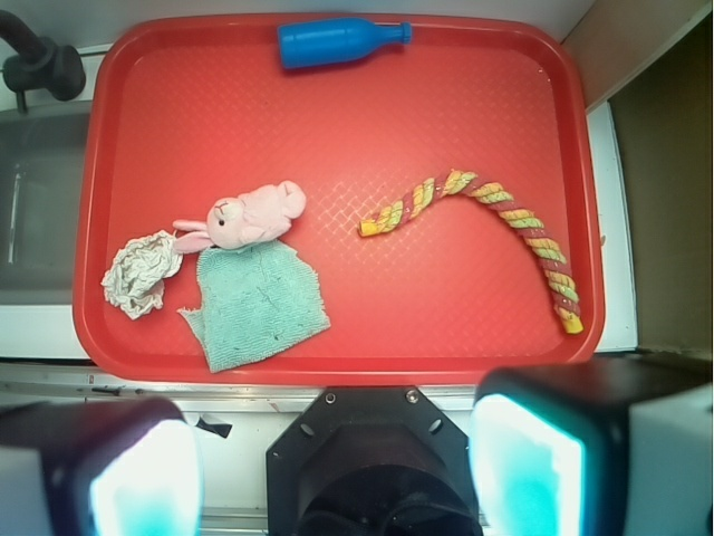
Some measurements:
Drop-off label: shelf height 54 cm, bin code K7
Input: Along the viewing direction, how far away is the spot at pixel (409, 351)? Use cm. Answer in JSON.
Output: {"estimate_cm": 28.1}
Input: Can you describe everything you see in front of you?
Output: I see a red tray holding a blue bottle, a pink plush bunny, a crumpled piece of white paper, a teal cloth and a twisted multicoloured rope-like object. Around the tray there are parts of a sink with a dark tap, and dark equipment with bright glowing areas along the bottom.
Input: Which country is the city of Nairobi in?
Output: Kenya
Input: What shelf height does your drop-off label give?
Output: The label gives a shelf height of 54 cm.
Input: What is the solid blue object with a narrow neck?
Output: It is a blue bottle.
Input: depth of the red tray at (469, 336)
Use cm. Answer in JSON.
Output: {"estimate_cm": 28.3}
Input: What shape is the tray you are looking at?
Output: The tray is a rectangle with rounded corners.
